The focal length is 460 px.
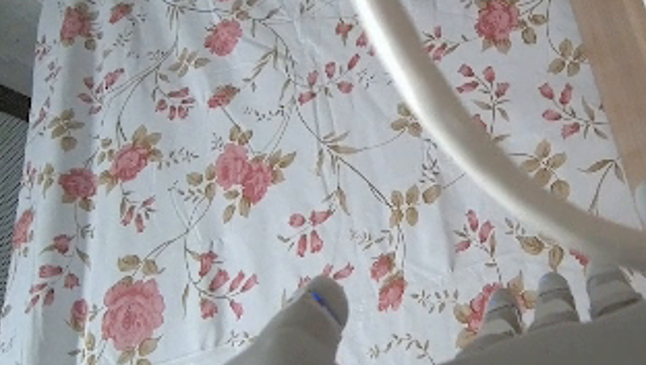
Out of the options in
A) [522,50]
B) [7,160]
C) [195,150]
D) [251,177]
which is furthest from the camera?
[7,160]

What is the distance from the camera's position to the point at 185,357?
58.5 cm

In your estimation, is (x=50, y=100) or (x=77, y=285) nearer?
(x=77, y=285)

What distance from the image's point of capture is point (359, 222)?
54.6 centimetres

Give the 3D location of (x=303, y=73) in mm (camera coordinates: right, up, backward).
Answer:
(-19, 136, -669)

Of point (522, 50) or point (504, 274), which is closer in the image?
point (504, 274)

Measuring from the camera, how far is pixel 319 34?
681 millimetres

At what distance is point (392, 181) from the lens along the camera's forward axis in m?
0.54

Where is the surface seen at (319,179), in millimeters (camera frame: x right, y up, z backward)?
(2, 3, -593)

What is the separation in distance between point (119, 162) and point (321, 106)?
304 mm

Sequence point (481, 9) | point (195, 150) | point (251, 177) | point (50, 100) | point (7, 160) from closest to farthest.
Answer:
point (481, 9) → point (251, 177) → point (195, 150) → point (50, 100) → point (7, 160)

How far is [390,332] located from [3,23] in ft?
4.70

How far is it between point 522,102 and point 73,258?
63.9cm

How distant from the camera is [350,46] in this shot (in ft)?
2.12

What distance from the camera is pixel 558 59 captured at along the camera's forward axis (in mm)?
494

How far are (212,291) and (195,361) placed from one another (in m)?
0.07

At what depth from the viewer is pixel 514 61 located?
1.710ft

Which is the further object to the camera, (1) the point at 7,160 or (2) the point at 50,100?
(1) the point at 7,160

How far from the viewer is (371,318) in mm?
497

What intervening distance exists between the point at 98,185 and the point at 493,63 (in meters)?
0.57

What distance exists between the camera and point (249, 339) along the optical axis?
559 mm

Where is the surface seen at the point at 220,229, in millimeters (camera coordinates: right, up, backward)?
(-120, -56, -634)

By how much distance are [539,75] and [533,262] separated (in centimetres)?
20.5
